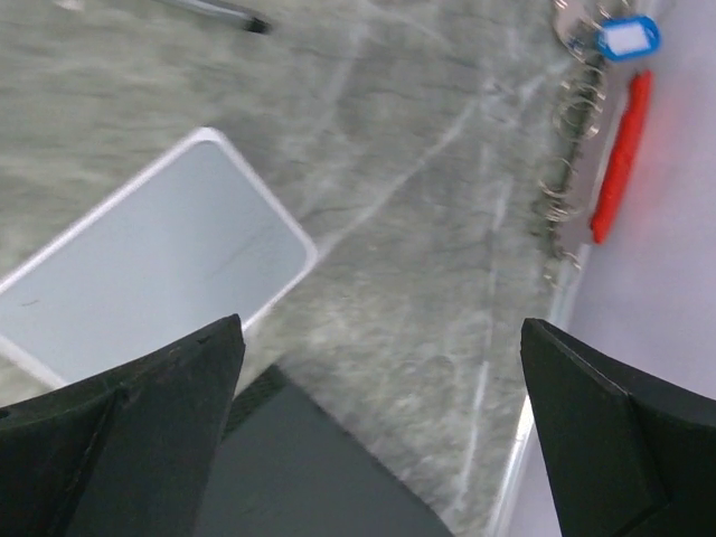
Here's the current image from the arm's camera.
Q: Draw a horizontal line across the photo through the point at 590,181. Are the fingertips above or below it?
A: Below
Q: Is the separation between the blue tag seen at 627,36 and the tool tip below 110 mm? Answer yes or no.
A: No
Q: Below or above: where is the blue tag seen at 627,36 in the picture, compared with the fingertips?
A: Above
